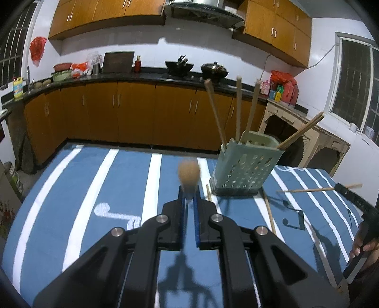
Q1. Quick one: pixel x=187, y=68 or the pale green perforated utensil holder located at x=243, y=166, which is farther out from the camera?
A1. pixel x=187, y=68

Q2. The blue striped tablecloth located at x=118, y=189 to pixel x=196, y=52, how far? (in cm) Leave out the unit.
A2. 185.7

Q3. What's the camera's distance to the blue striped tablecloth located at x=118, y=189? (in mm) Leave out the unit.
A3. 285

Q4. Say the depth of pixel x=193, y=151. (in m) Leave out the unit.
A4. 1.672

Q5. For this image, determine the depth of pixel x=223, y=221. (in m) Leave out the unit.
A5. 0.073

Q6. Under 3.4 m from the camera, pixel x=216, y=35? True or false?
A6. True.

